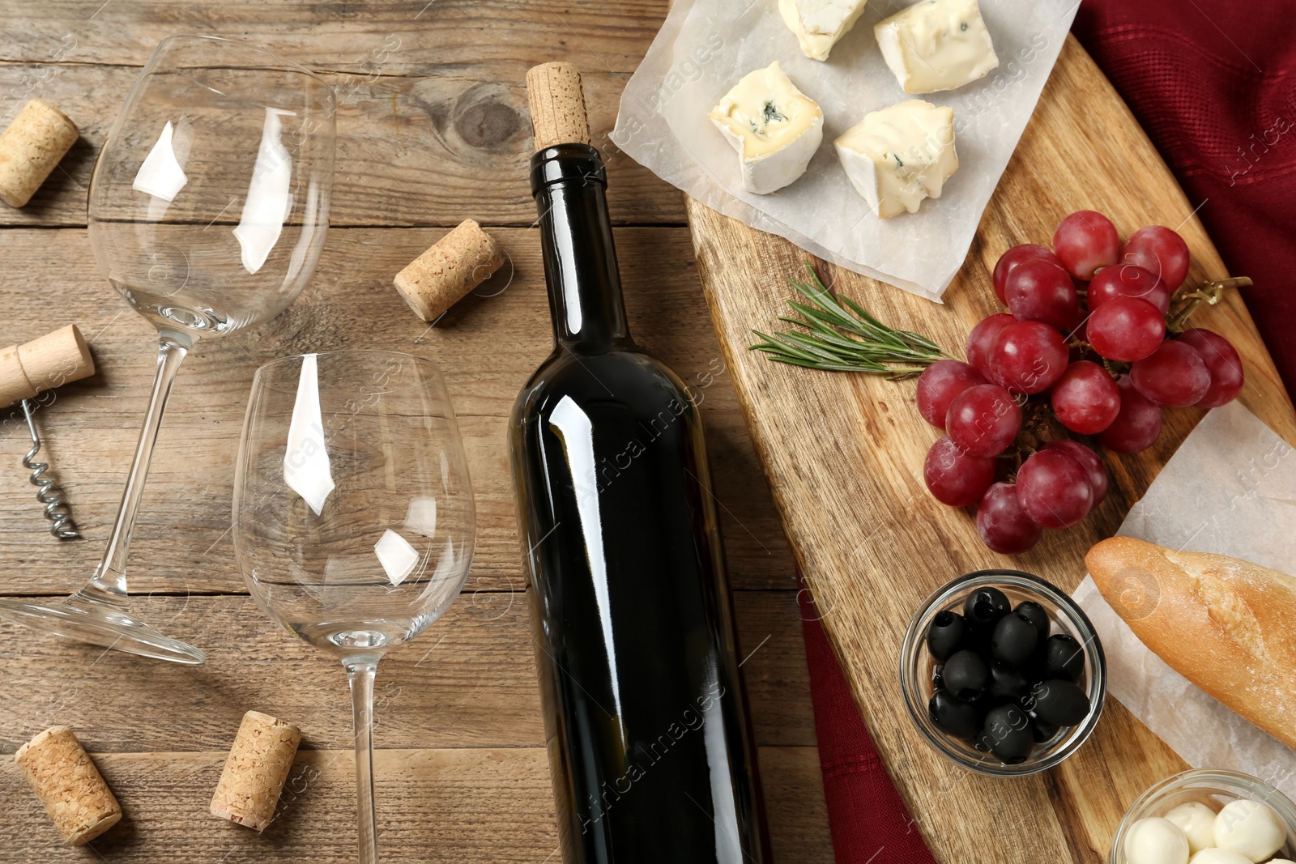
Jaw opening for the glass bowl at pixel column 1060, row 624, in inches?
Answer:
For the glass bowl at pixel column 1060, row 624, the width is 3.0 inches.
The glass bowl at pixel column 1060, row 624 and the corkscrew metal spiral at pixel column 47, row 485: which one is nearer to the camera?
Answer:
Between the glass bowl at pixel column 1060, row 624 and the corkscrew metal spiral at pixel column 47, row 485, the one closer to the camera is the glass bowl.
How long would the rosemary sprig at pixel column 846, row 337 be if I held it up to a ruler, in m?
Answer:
At full length, the rosemary sprig at pixel column 846, row 337 measures close to 0.085 meters.
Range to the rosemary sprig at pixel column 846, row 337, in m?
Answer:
The rosemary sprig at pixel column 846, row 337 sits 0.462 meters from the camera.
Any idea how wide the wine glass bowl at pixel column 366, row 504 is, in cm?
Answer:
The estimated width of the wine glass bowl at pixel column 366, row 504 is 8.2 centimeters.
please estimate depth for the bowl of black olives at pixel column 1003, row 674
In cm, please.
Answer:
The estimated depth of the bowl of black olives at pixel column 1003, row 674 from the camera is 38.9 centimeters.
